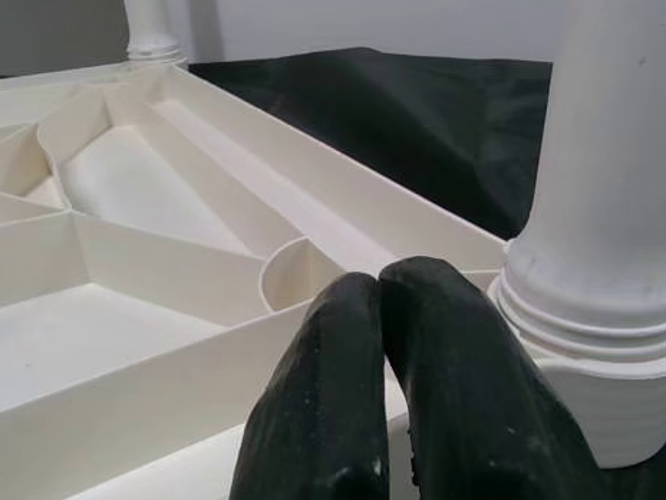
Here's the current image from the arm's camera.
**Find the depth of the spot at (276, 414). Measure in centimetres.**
I'd say 6.6cm.

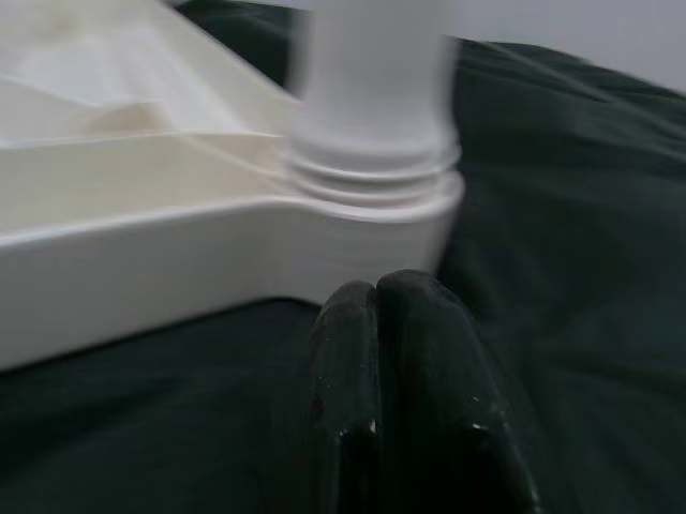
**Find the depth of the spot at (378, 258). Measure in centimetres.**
I'd say 12.5cm.

